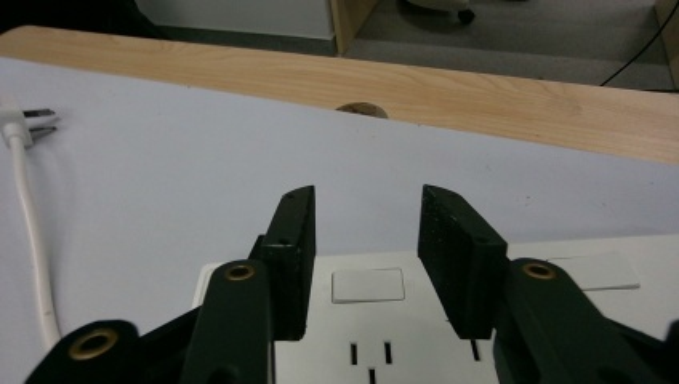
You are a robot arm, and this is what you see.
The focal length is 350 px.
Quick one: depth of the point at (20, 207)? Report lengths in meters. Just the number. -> 0.236
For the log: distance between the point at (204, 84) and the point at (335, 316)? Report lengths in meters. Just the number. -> 0.291
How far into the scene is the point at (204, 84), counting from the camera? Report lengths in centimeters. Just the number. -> 34.4
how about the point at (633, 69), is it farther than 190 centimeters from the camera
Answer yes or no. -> No.
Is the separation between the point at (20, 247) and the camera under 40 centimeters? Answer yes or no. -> Yes.
